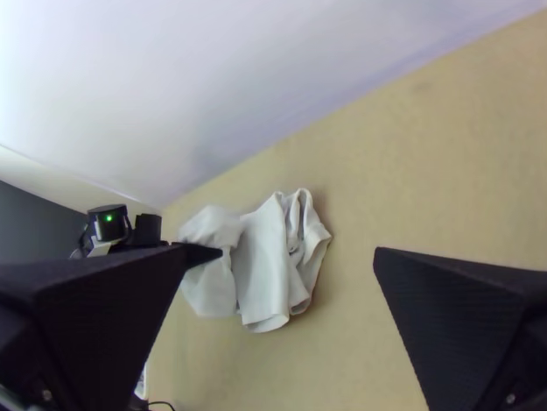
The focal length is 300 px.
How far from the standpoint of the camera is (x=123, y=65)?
57.0 centimetres

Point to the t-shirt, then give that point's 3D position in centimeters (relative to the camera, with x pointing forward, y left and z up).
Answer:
[264, 262], at (49.5, 1.5, -9.5)

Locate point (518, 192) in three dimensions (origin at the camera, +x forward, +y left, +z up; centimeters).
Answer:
(26.7, -28.7, 0.8)

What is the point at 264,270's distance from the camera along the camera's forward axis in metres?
0.491

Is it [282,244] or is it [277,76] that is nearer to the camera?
[282,244]

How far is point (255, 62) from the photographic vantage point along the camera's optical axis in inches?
22.58

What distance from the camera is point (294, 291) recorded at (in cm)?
45.6

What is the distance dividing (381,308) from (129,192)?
3.960 ft

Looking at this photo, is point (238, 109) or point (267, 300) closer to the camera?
point (267, 300)

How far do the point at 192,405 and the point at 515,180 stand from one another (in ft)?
2.578

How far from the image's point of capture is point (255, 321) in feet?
1.594

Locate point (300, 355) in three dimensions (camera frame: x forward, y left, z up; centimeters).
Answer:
(43.8, -4.1, -24.1)

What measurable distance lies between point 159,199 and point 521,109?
4.375 ft

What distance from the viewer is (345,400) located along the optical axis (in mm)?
355

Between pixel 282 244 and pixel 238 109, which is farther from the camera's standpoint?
pixel 238 109

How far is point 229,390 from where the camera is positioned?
52.6 cm

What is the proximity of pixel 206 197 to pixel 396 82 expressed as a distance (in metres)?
0.558

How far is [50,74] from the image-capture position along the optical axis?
56.7cm
